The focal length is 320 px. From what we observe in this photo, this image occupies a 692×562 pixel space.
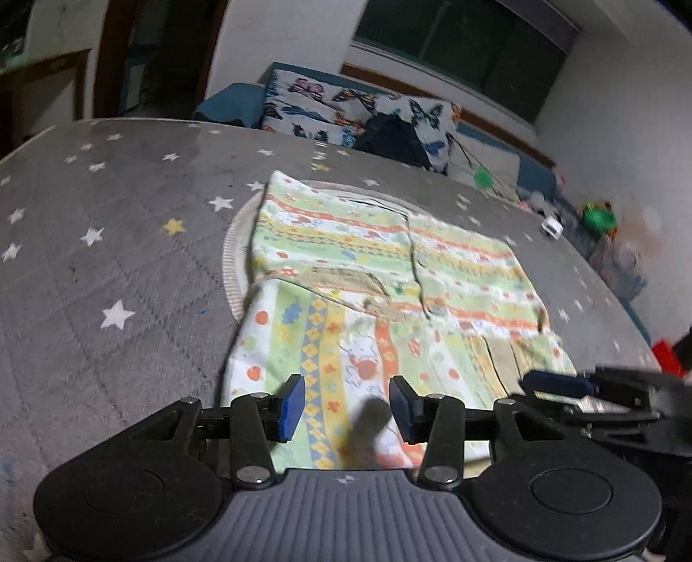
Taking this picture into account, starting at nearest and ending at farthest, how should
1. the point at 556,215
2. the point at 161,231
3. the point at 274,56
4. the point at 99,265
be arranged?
the point at 99,265 < the point at 161,231 < the point at 274,56 < the point at 556,215

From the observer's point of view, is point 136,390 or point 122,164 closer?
point 136,390

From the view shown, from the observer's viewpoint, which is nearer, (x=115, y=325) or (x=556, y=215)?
(x=115, y=325)

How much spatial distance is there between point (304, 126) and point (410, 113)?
2.077 feet

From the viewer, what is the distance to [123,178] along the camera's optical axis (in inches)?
10.76

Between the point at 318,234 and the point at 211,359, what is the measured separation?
17.2 centimetres

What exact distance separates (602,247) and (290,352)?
2.247 metres

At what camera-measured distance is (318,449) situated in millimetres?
139

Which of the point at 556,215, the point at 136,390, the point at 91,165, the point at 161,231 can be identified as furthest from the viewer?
the point at 556,215

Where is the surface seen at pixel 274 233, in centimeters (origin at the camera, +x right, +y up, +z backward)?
(-6.5, 6.4, -27.8)

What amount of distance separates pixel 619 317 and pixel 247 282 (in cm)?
66.0

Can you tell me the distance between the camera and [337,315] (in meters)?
0.203

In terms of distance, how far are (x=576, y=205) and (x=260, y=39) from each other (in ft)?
8.491

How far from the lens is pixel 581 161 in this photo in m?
1.972

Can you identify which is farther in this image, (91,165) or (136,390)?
(91,165)

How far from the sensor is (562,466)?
2.03 inches

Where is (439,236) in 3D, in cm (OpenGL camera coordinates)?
(11.6, 8.7, -38.6)

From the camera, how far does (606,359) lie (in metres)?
0.330

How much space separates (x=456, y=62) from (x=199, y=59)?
2.624 metres

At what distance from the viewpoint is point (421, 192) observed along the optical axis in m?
0.487

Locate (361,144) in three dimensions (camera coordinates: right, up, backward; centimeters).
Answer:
(7.2, 82.4, -149.9)

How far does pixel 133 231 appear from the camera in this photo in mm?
224

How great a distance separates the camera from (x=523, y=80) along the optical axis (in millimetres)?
2156
